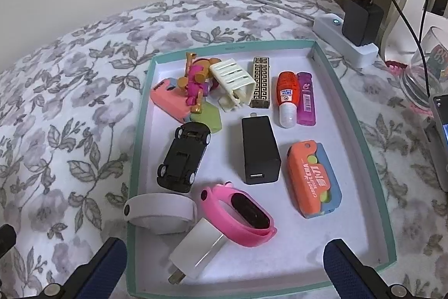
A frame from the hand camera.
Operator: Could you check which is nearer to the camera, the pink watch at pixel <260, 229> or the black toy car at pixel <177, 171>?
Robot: the pink watch
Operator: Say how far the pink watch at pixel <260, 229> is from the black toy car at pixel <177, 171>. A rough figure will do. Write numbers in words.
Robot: four inches
